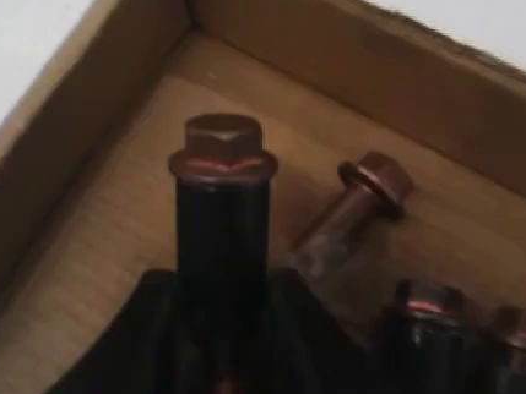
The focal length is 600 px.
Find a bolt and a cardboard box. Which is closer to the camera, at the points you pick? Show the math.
Bolt: pixel (379, 185), depth: about 15.9 cm
Cardboard box: pixel (204, 23), depth: about 17.9 cm
Compare the depths: 15.9 < 17.9
Closer: bolt
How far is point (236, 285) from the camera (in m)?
0.113
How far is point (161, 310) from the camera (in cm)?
9.8
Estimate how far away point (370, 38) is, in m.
0.145
